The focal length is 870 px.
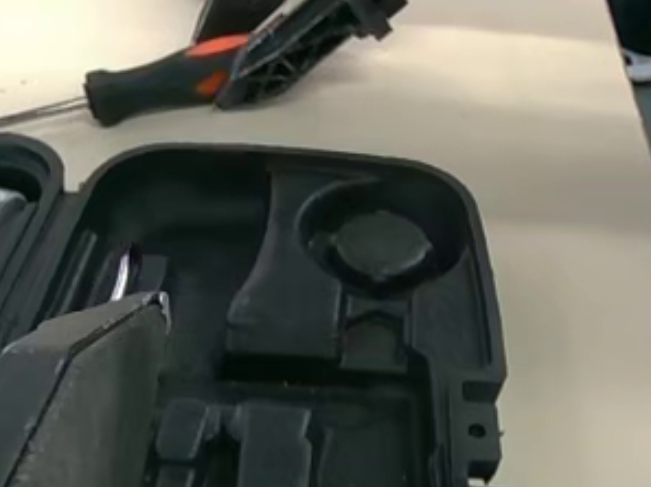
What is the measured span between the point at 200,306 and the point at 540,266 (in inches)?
4.98

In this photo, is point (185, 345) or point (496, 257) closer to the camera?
point (185, 345)

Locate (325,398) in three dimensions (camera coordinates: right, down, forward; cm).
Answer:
(0.0, 4.7, 26.4)

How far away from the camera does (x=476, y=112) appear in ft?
1.301

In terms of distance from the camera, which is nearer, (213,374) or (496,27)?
(213,374)

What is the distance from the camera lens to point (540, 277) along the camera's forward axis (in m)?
0.318

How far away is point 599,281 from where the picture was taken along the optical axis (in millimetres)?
316

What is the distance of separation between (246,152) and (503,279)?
10.5 centimetres

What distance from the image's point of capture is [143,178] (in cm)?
32.6

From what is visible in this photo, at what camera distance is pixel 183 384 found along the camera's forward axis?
0.260 metres

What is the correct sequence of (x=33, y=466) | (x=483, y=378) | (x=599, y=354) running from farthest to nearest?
(x=599, y=354)
(x=483, y=378)
(x=33, y=466)

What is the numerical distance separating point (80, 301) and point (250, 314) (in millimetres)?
56

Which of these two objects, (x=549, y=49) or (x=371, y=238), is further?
(x=549, y=49)

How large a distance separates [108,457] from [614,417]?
0.220 m

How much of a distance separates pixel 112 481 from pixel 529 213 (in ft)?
0.921

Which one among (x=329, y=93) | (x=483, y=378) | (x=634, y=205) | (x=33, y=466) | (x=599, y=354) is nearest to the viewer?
(x=33, y=466)

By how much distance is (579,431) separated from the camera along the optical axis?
266mm

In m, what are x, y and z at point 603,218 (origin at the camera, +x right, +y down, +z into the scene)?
(0.112, -0.010, 0.342)

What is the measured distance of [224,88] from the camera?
39.6 centimetres

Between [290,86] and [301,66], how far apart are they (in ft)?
0.038

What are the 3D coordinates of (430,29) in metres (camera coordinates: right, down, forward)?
(0.056, -0.111, 0.455)

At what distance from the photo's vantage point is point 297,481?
0.740ft

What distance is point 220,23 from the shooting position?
1.382ft
